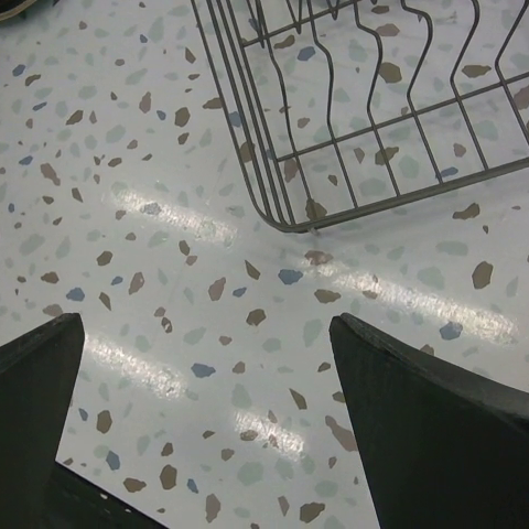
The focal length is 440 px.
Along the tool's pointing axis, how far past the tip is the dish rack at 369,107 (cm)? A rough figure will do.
The dish rack at 369,107 is 24 cm ahead.
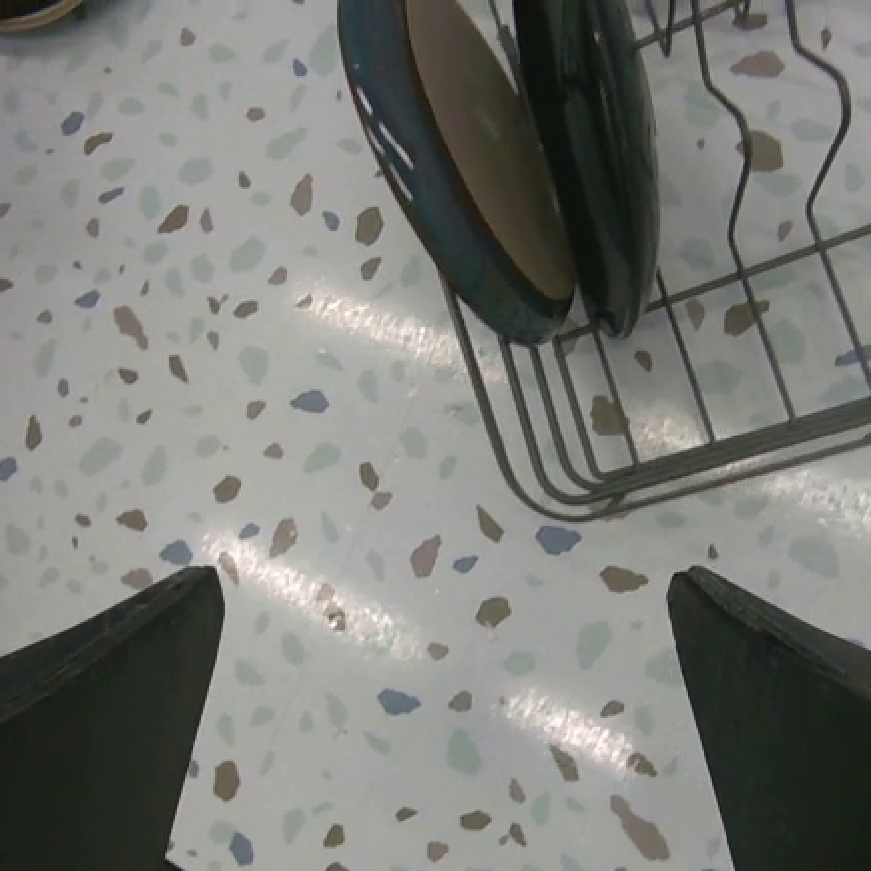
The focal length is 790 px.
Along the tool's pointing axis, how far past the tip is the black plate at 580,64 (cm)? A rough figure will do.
The black plate at 580,64 is 15 cm ahead.
